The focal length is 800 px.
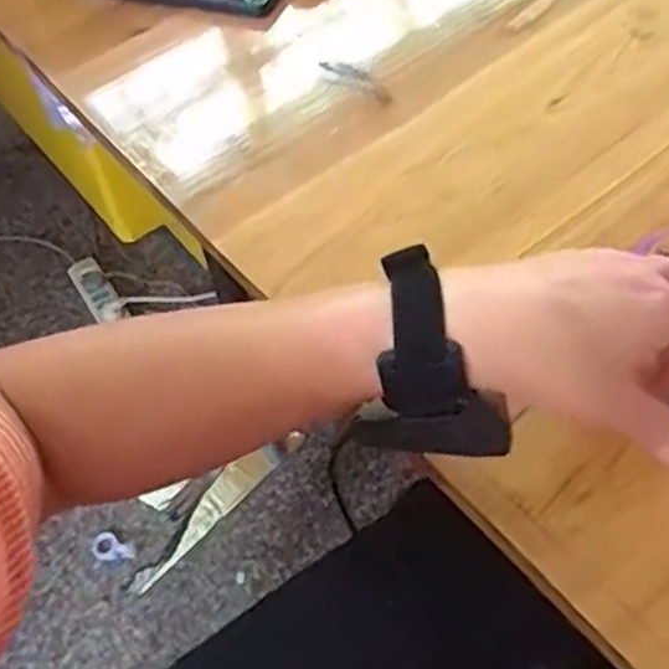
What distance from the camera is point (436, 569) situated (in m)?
0.62

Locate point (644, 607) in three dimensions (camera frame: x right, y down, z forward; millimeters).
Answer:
(133, 117, 356)

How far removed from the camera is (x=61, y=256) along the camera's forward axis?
1.49 metres

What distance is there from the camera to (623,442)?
39.8cm

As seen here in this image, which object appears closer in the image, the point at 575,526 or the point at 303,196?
the point at 575,526

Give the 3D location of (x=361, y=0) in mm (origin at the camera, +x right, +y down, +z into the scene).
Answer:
(23, -282, 663)

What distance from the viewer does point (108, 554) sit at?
3.808ft

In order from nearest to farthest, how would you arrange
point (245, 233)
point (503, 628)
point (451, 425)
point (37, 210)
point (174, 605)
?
point (451, 425) < point (245, 233) < point (503, 628) < point (174, 605) < point (37, 210)

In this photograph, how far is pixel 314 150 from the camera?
0.54m

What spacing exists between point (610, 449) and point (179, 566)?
0.88m

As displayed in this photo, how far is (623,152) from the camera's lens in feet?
1.70

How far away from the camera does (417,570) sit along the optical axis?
620 mm

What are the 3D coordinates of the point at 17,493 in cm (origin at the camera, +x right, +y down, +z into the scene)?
(-12.1, 6.1, 30.3)

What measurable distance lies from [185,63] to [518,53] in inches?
9.83

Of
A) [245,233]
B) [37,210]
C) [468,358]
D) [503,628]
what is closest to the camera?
[468,358]

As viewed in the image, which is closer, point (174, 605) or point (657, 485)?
point (657, 485)

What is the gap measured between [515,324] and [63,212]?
4.548 feet

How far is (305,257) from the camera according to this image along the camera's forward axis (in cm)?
48.7

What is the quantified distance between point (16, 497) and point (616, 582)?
0.26 meters

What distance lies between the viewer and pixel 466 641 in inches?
23.73

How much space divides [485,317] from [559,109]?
0.28m

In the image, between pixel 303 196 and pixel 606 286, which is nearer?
pixel 606 286

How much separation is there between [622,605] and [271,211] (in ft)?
1.01
